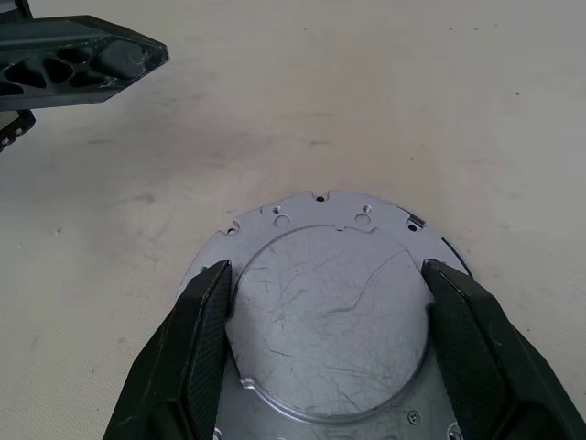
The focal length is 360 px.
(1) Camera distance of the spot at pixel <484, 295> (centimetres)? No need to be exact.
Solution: 8 cm.
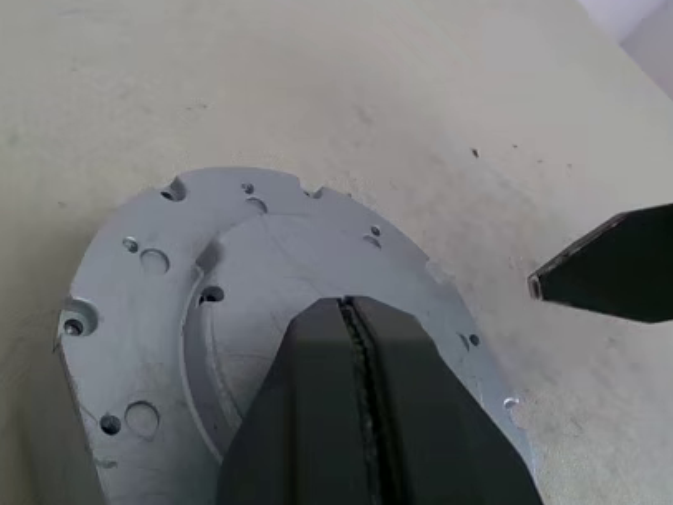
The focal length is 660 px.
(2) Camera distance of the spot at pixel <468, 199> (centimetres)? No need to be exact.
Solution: 27 cm.
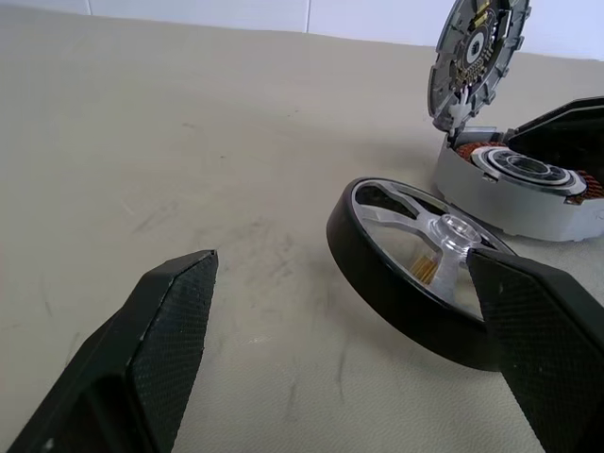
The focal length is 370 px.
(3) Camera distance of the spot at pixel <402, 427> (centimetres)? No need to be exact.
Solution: 10 cm.
